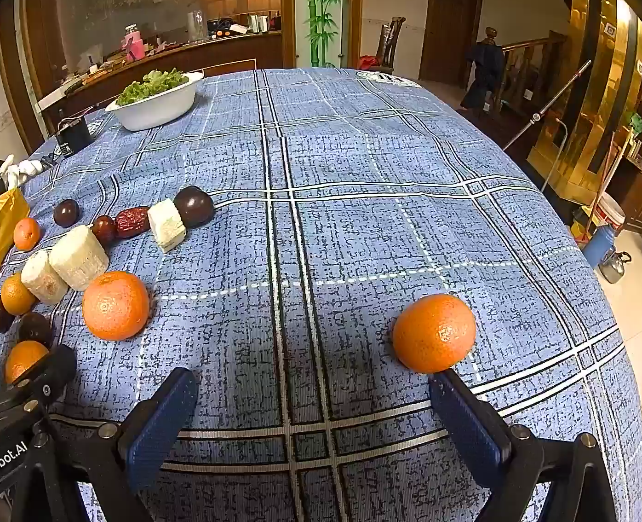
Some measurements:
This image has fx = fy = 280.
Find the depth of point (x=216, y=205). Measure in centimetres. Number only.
18.2
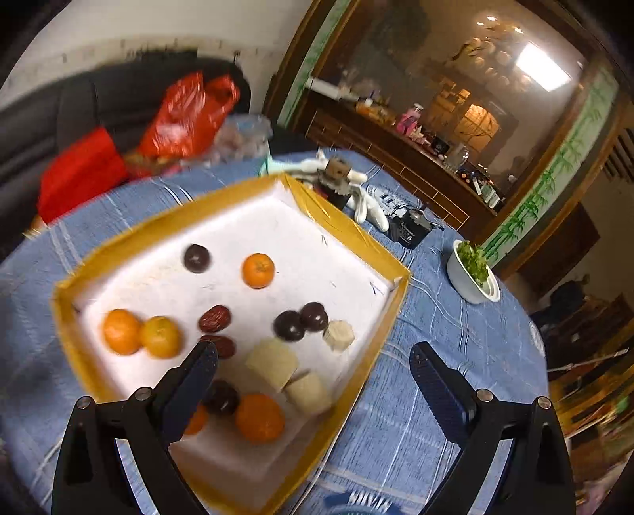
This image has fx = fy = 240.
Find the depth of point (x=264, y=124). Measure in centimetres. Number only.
89.8
